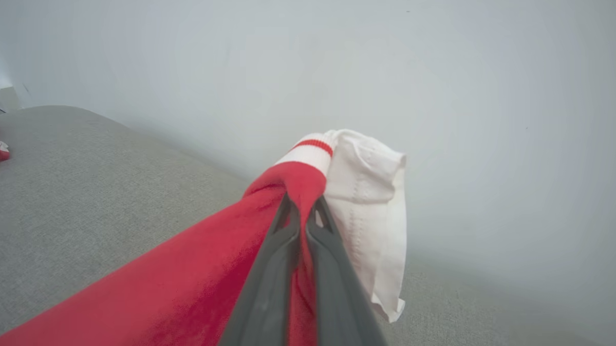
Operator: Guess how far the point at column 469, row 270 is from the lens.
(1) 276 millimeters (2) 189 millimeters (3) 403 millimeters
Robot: (3)
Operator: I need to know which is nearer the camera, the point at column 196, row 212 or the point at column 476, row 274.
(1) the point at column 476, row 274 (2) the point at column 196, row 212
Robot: (2)
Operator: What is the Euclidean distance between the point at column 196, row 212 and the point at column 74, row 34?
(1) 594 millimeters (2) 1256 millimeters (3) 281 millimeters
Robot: (1)
